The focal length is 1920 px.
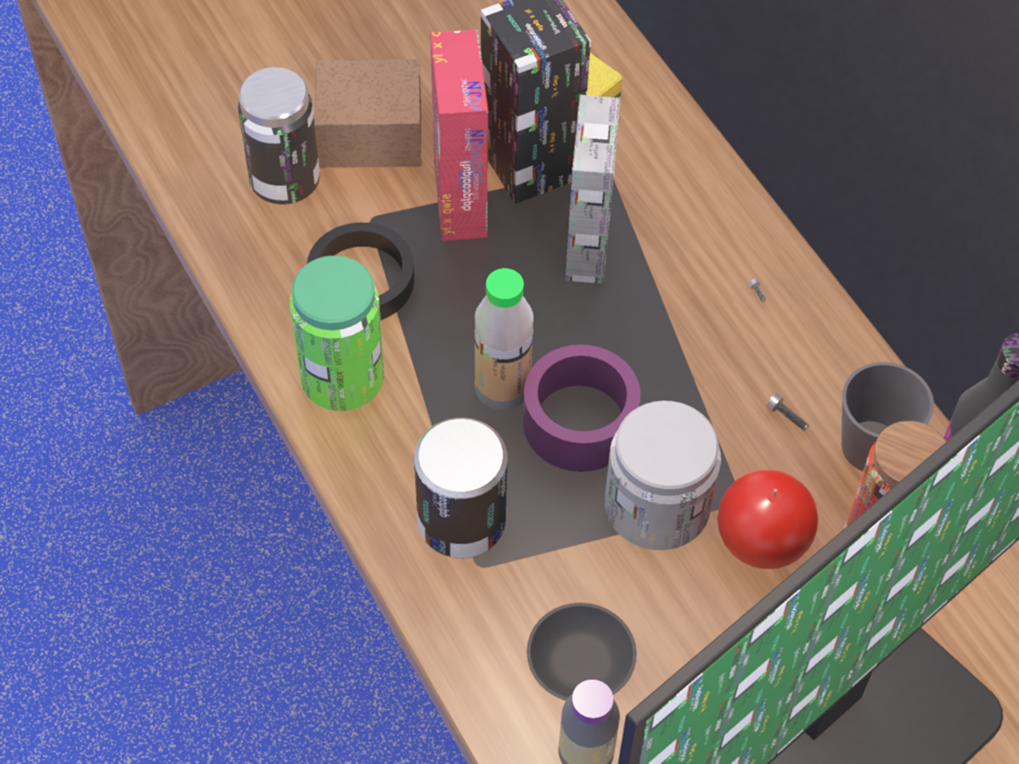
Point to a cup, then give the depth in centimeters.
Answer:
[880, 406], 165.3 centimeters

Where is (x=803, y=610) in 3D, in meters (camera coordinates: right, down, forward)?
(0.174, 0.135, 1.138)

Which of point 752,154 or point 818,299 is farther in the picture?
point 752,154

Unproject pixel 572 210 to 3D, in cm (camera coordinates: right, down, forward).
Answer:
(5.5, -14.8, 166.2)

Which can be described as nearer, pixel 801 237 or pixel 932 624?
pixel 932 624

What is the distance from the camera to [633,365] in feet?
5.582

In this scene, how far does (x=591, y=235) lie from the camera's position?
1689mm

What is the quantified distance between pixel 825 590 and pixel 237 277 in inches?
30.56

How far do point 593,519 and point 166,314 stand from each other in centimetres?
104.1

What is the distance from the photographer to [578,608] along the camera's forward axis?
1.551 metres

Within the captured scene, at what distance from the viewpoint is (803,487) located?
156.4cm

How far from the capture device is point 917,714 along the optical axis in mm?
1516

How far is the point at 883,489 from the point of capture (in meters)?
1.494

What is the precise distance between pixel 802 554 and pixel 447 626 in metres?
0.294

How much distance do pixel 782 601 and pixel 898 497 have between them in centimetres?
9.8

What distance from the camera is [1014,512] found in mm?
1396

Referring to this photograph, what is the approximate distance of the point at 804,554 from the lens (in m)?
1.602

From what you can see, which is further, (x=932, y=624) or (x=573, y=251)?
(x=573, y=251)
